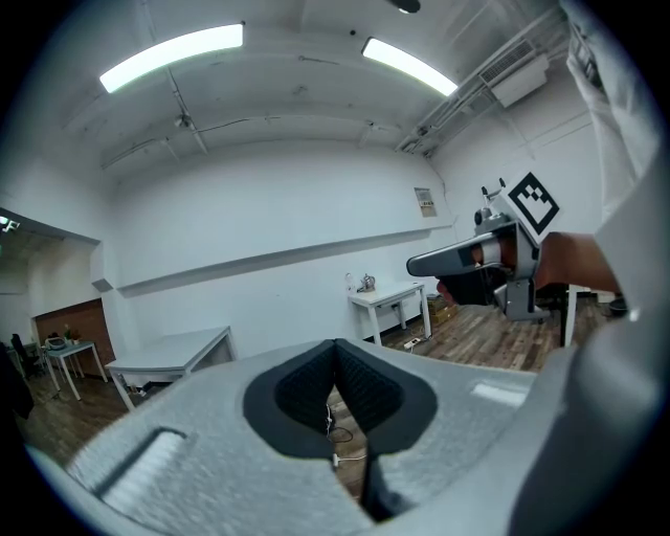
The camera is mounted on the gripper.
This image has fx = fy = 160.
Of the point at (317, 127) and the point at (231, 134), the lower depth value goes to the point at (231, 134).
Along the camera's viewing axis, the point at (380, 123) is 1.79 m out.
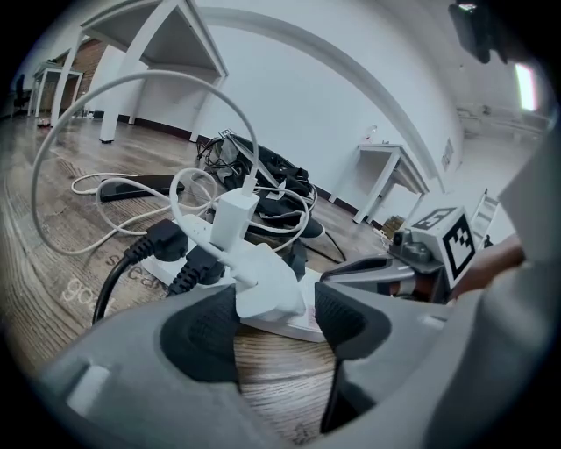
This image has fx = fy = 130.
Of the taller white adapter seen at (235, 220) and the point at (166, 175), the lower depth value goes to the taller white adapter seen at (235, 220).
Along the camera's viewing axis, the point at (297, 227) is 0.18 m out.
